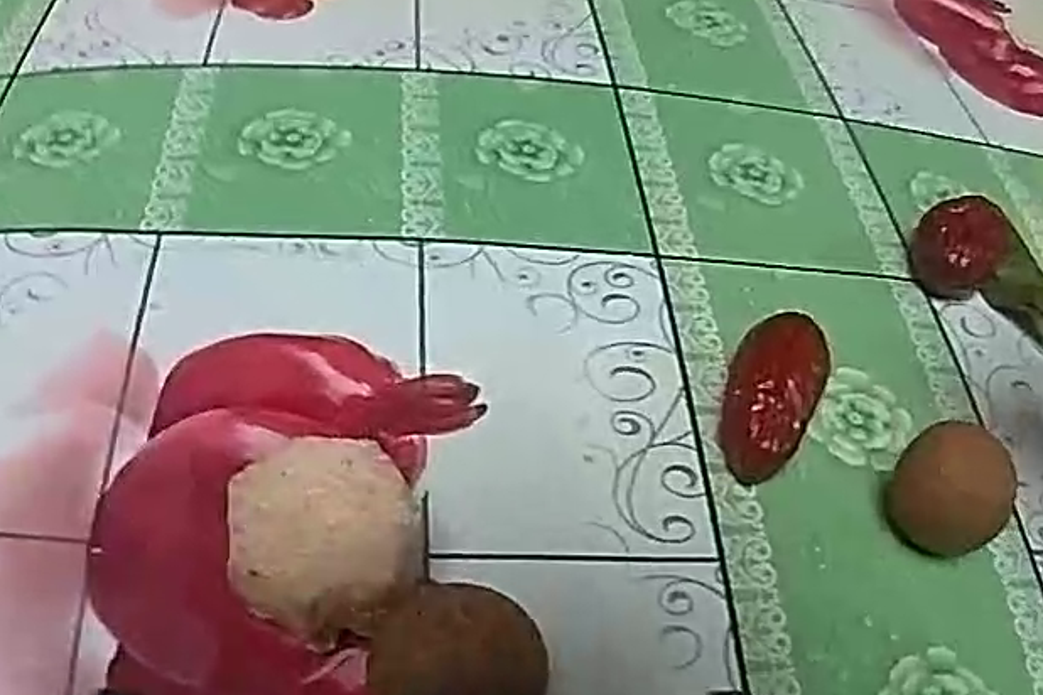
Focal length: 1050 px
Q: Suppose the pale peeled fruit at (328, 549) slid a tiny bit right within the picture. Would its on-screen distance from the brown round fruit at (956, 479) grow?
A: No
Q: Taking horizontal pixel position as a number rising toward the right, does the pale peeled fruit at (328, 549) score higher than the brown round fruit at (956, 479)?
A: No
